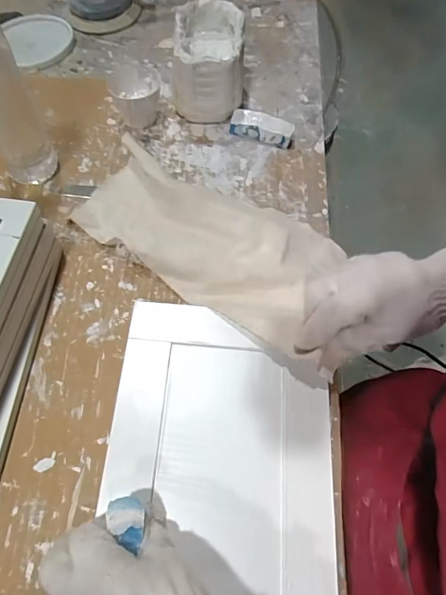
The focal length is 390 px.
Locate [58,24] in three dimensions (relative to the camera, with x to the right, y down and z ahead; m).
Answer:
(-0.264, -0.434, 0.633)

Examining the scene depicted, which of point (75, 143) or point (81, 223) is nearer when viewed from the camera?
point (81, 223)

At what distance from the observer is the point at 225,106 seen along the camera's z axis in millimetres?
491

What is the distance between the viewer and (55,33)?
621mm

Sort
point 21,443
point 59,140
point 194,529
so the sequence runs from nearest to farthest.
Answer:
1. point 194,529
2. point 21,443
3. point 59,140

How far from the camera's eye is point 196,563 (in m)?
0.276

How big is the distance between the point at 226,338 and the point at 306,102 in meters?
0.365

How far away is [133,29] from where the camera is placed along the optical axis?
24.84 inches

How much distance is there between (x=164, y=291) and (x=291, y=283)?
125 millimetres

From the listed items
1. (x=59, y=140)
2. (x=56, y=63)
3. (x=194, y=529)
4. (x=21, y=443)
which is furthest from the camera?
(x=56, y=63)

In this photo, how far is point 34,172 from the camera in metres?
0.456

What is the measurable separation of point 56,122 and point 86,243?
0.685 feet

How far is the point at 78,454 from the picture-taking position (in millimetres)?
316

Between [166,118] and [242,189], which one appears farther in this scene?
[166,118]

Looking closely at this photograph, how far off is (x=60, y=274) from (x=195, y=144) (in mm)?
234

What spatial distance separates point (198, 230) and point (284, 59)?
0.352 m

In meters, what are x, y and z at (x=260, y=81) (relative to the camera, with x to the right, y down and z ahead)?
(0.049, -0.300, 0.573)

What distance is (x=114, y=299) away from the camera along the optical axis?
1.274 feet

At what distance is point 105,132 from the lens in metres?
0.507

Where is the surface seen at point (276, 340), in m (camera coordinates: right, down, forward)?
(0.045, 0.038, 0.344)

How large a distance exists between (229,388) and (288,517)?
4.32 inches

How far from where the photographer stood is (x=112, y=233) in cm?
42.2

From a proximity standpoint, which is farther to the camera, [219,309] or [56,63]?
[56,63]
